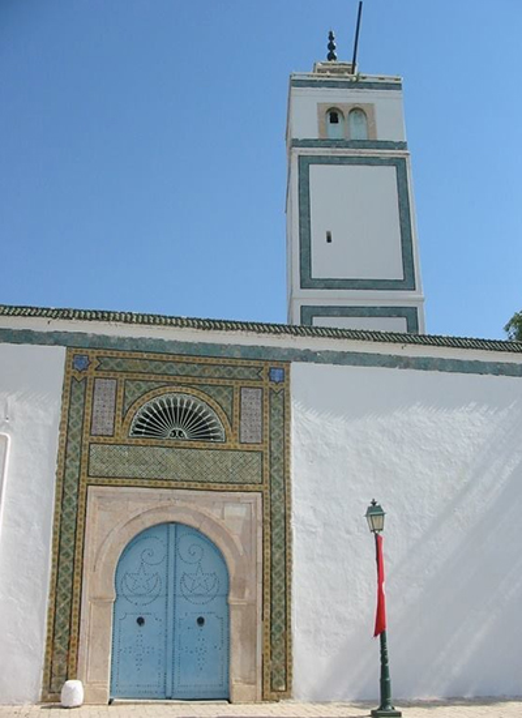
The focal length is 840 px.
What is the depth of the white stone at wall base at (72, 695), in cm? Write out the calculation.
Opposite edges: (71, 679), (71, 708)
Real size ~ 24.0 cm
Apparent size = 708 - 679 = 29 px
Depth = focal length * real size / apparent size = 840 * 24.0 / 29 = 695.2 cm
